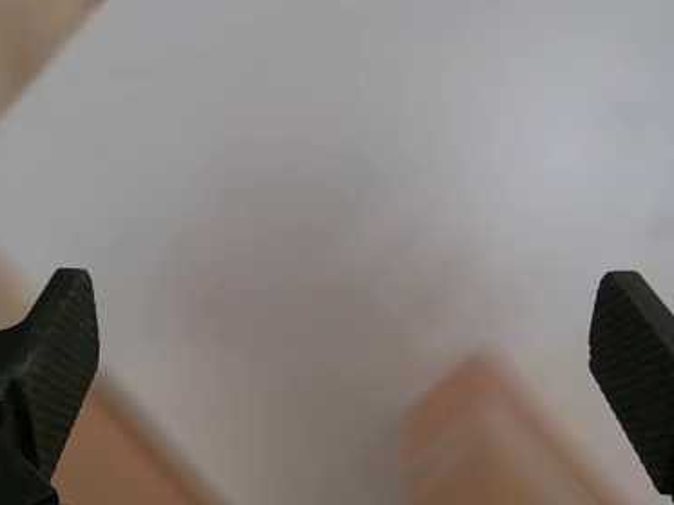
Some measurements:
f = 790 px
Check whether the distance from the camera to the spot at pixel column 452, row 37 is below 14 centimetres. No
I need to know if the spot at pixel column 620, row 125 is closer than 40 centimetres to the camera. Yes
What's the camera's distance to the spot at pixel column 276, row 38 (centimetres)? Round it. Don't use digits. Twenty-eight centimetres
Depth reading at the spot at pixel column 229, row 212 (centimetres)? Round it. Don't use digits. Twenty-nine centimetres
